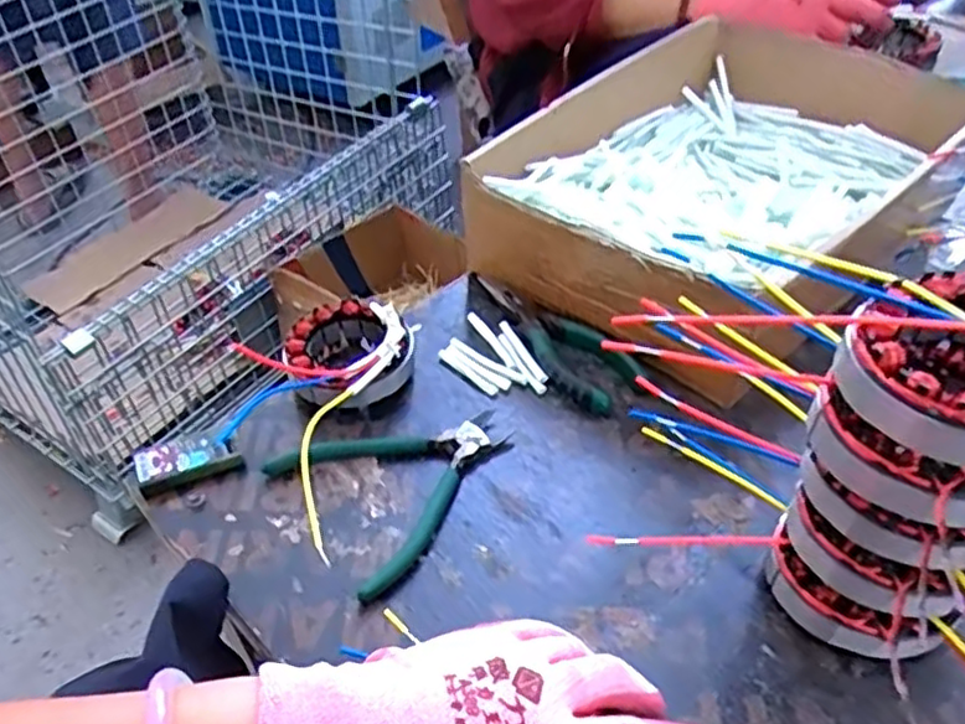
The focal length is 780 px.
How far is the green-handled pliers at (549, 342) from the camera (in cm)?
54.7
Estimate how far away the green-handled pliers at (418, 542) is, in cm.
47.1
